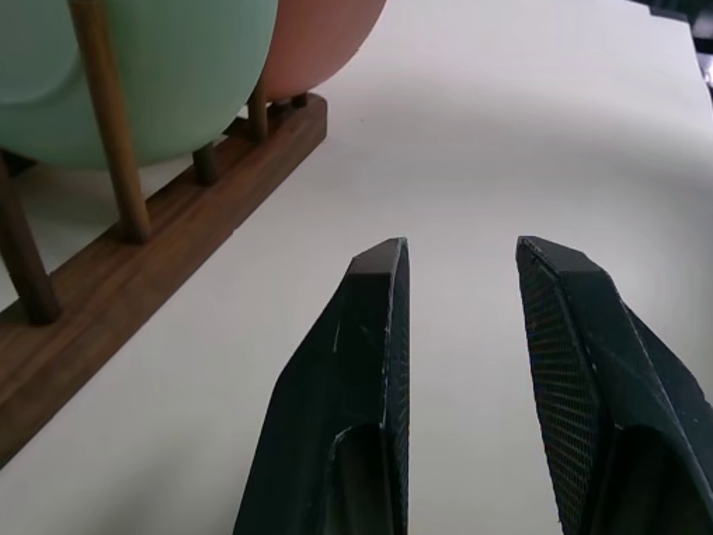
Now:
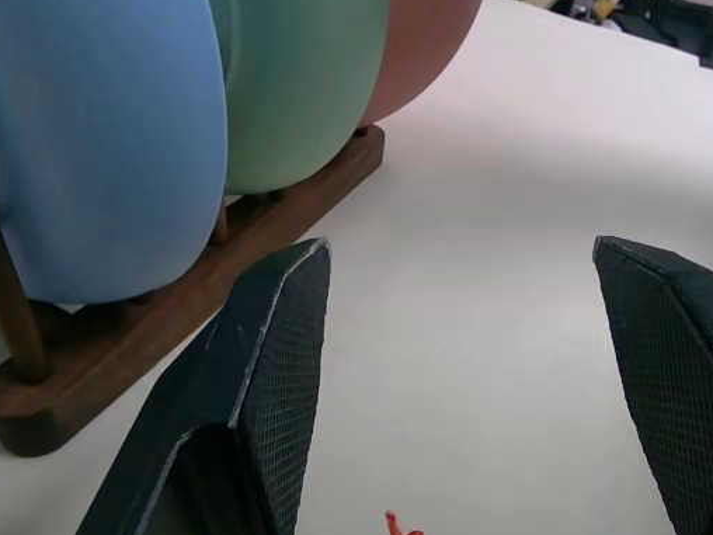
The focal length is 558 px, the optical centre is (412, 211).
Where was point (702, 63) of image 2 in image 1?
[653, 12]
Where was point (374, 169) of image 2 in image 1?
[319, 140]
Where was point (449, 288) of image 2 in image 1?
[415, 265]
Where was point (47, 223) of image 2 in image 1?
out of view
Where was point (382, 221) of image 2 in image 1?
[332, 197]
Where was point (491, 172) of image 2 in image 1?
[448, 135]
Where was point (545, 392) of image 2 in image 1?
hidden
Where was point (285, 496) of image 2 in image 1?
on the gripper
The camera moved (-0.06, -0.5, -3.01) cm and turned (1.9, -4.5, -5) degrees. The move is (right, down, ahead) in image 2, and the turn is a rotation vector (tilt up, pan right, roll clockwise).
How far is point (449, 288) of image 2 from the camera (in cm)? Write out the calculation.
In image 1: (415, 265)
Lens distortion: small
Corrected for the turn = (415, 265) rotated by (-1.9, 4.5, 5) degrees = (453, 286)
Shift in x = 453 − 449 = 4 px, too small to triangulate
Depth by eye ≈ 24.7 cm
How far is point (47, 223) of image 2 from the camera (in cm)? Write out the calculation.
In image 1: out of view, so can't triangulate
Depth by eye ≈ 13.3 cm
